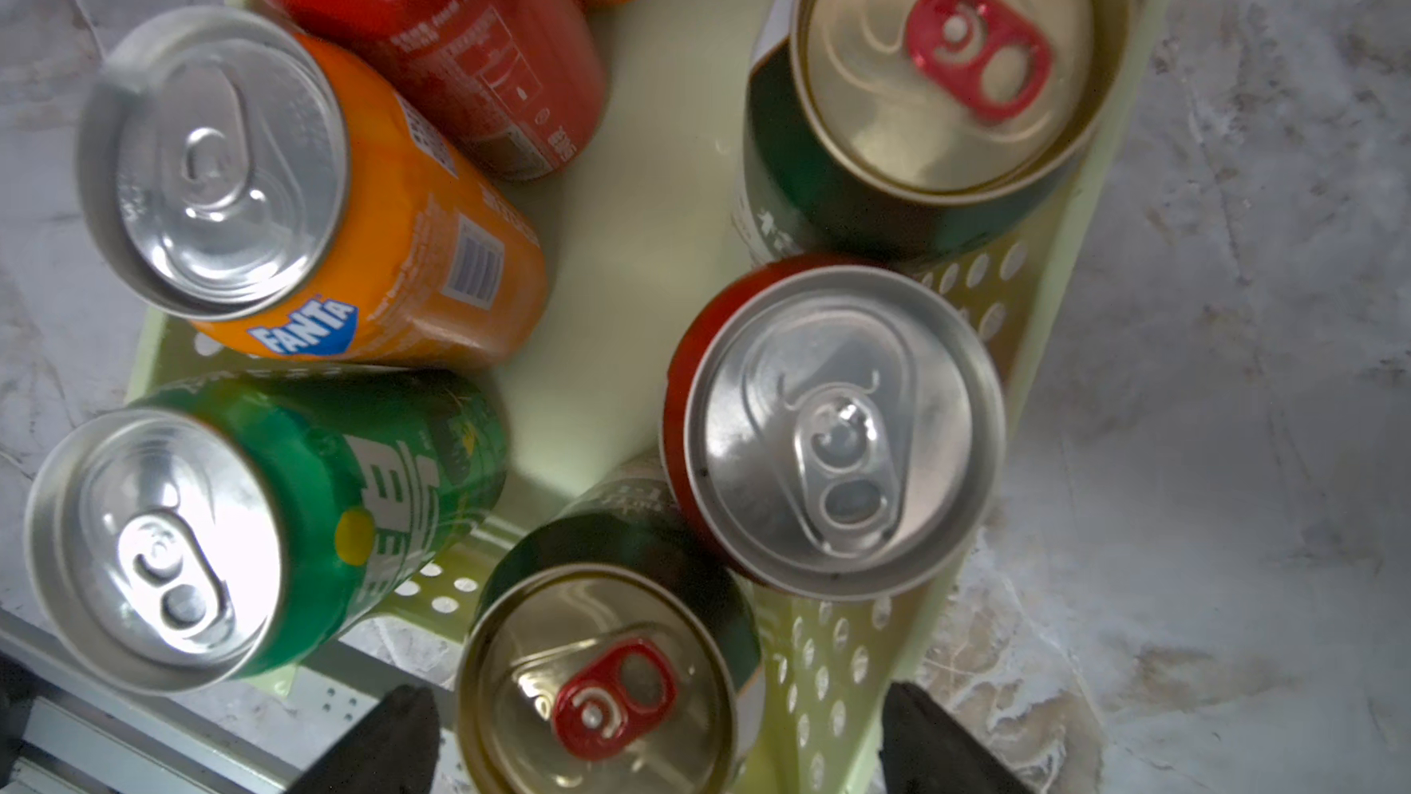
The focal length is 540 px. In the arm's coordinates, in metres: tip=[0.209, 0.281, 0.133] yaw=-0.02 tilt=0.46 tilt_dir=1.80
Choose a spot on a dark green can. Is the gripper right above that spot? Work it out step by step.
Dark green can: at (600, 709)
Where the gripper would land: (665, 699)
Offset right in the image ≈ -0.012 m
Offset up in the image ≈ -0.002 m
Image right, in the arm's axes = (cos(yaw), sin(yaw)) = (cos(-0.02), sin(-0.02)) = (1.000, -0.020)
Image up, in the arm's axes = (-sin(yaw), cos(yaw)) = (0.020, 1.000)
Move = offset right × image right + offset up × image up = -0.012 × (1.000, -0.020) + (-0.002) × (0.020, 1.000) = (-0.012, -0.002) m
Target = tip + move = (0.209, 0.281) + (-0.012, -0.002) = (0.197, 0.279) m
Length of the move = √((-0.012)² + (-0.002)²) = 0.012 m
Lined up (within 0.02 m)? 0.012 < 0.02, so yes
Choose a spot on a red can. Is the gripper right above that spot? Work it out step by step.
Red can: at (841, 426)
Where the gripper would land: (665, 699)
Offset right in the image ≈ 0.030 m
Offset up in the image ≈ 0.048 m
Image right, in the arm's axes = (cos(yaw), sin(yaw)) = (cos(-0.02), sin(-0.02)) = (1.000, -0.020)
Image up, in the arm's axes = (-sin(yaw), cos(yaw)) = (0.020, 1.000)
Move = offset right × image right + offset up × image up = 0.030 × (1.000, -0.020) + 0.048 × (0.020, 1.000) = (0.031, 0.047) m
Target = tip + move = (0.209, 0.281) + (0.031, 0.047) = (0.240, 0.328) m
Length of the move = √(0.031² + 0.047²) = 0.056 m
Lined up (within 0.02 m)? 0.056 ≥ 0.02, so no
